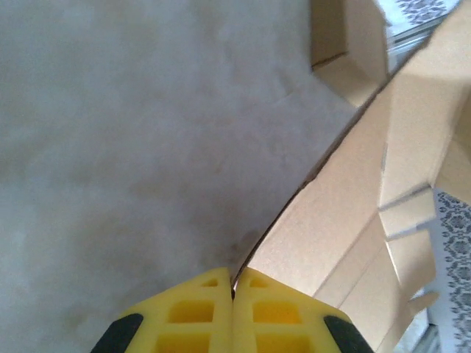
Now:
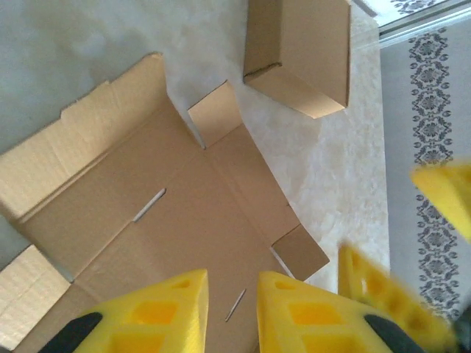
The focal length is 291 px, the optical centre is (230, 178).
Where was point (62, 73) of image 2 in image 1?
[210, 50]
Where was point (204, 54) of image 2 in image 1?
[286, 46]
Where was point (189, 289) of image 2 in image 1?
on the gripper
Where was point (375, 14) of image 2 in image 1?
[391, 25]
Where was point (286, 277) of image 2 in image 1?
on the gripper
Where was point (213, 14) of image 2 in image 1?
[290, 15]
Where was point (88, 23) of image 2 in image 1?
[222, 15]
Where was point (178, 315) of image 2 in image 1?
on the gripper
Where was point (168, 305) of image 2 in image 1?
on the gripper
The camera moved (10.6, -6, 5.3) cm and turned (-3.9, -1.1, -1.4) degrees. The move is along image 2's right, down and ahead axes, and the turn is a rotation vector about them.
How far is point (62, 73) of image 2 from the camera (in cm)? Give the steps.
Match in image 1: (210, 50)
Lens distortion: small
Without the rotation = (210, 50) rotated by (3.9, 1.1, 1.4) degrees = (219, 25)
Disparity in x = 219 - 62 = 157 px
Pixels from centre = 219 - 230 = -11 px
Depth = (focal length · move right - pixels from centre · move ahead) / disparity = (291 · 10.6 - (-11) · 5.3) / 157 = (3084.6 - (-58.3)) / 157 = 3142.9 / 157 = 20.0 cm
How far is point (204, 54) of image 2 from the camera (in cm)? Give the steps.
Match in image 1: (286, 46)
Lens distortion: small
Without the rotation = (286, 46) rotated by (3.9, 1.1, 1.4) degrees = (297, 22)
Disparity in x = 297 - 204 = 93 px
Pixels from centre = 297 - 230 = 67 px
Depth = (focal length · move right - pixels from centre · move ahead) / disparity = (291 · 10.6 - 67 · 5.3) / 93 = (3084.6 - 355.1) / 93 = 2729.5 / 93 = 29.3 cm
